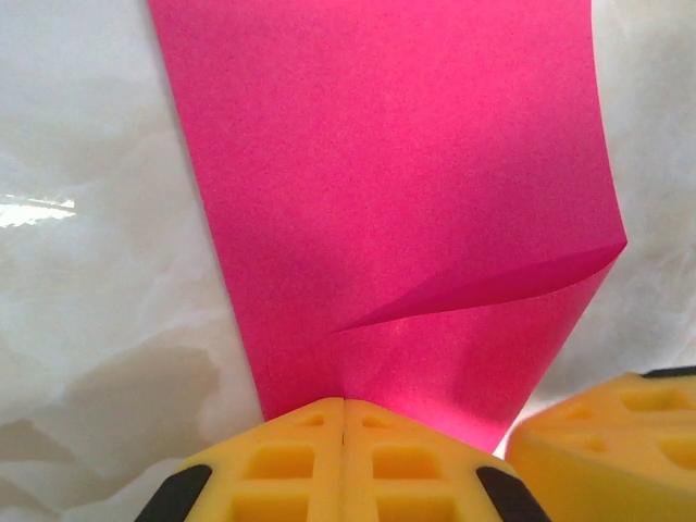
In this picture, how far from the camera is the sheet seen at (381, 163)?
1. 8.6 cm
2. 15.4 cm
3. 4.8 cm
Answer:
1
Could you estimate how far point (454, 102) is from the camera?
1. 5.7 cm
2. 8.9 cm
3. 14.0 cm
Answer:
2
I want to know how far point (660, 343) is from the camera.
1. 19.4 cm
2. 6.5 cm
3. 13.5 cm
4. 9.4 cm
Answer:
3
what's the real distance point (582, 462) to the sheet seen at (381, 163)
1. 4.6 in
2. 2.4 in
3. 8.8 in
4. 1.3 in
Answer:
2
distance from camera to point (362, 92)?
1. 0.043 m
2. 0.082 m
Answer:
2
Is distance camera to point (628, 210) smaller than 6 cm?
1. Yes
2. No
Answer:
2
